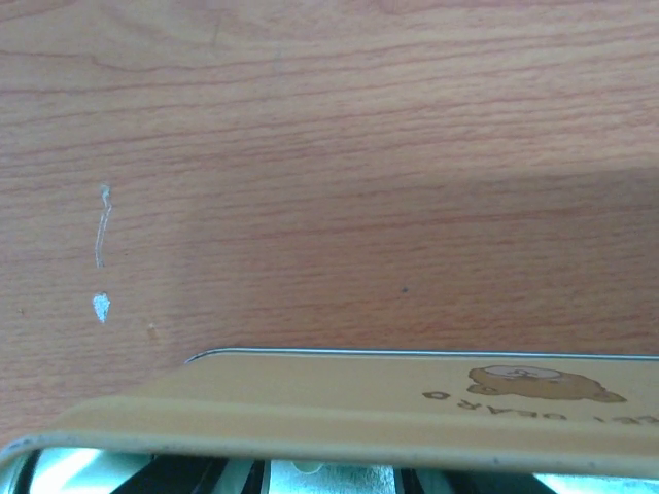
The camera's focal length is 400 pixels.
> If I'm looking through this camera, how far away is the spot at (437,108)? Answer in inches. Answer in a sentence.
Along the camera's viewing axis, the spot at (437,108) is 4.1 in out.
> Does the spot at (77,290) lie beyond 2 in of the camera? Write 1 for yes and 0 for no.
1
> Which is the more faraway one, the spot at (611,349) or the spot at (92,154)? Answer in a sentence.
Checking the spot at (611,349) against the spot at (92,154), the farther from the camera turns out to be the spot at (92,154).
